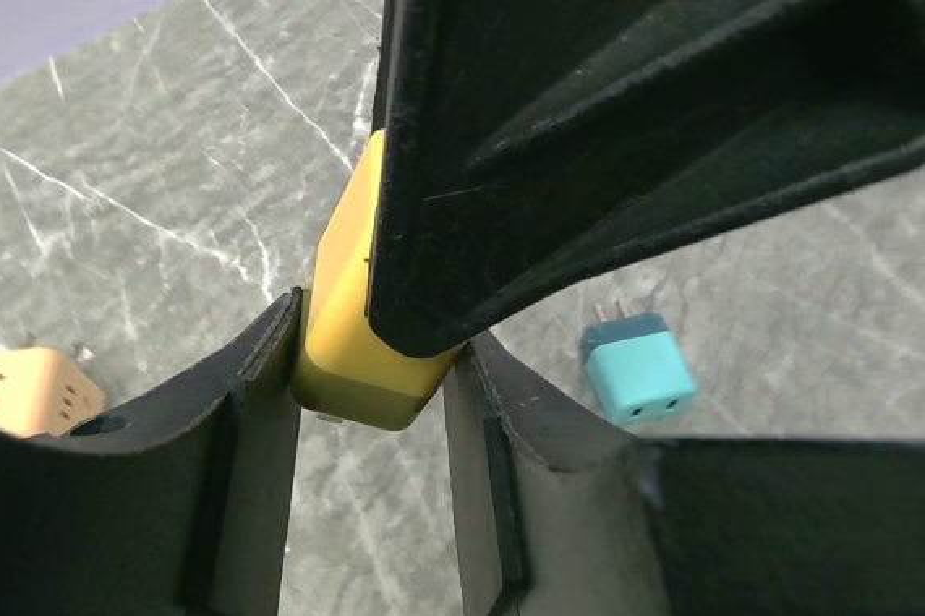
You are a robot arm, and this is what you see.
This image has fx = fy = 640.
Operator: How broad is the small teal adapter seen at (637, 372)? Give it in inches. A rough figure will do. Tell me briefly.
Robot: The real width of the small teal adapter seen at (637, 372) is roughly 2 inches.
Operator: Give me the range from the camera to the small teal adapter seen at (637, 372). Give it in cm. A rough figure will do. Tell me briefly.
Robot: The small teal adapter seen at (637, 372) is at a depth of 30 centimetres.
